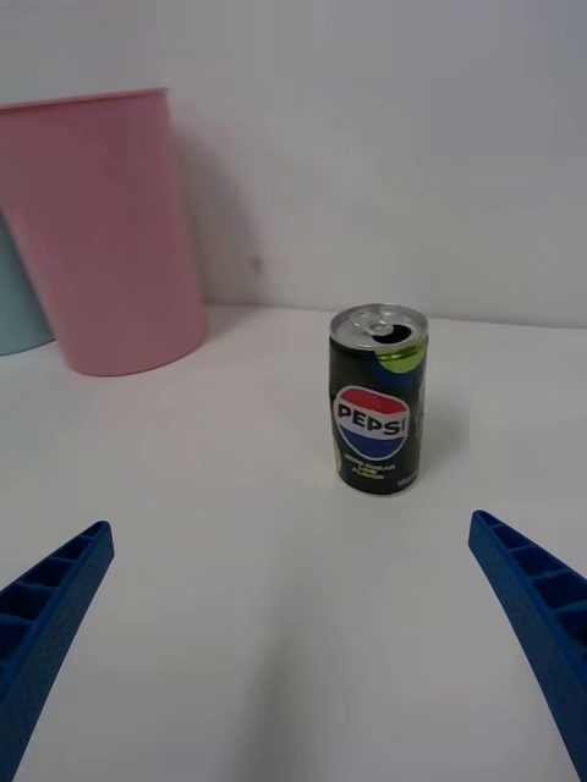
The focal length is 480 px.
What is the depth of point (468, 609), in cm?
22.4
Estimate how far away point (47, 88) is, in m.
0.49
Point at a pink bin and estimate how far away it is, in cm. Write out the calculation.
Position in the image: (111, 226)
Edge pixels: (73, 99), (125, 374)
Size in pixels = sqrt((125 - 73)^2 + (374 - 99)^2) = 280 px
Real size ≈ 21.8 cm
Distance from the camera = focal length * real size / size in pixels = 480 * 21.8 / 280 = 37.4 cm
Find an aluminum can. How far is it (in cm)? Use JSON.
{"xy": [379, 398], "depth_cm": 25.1}
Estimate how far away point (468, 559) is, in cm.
24.7
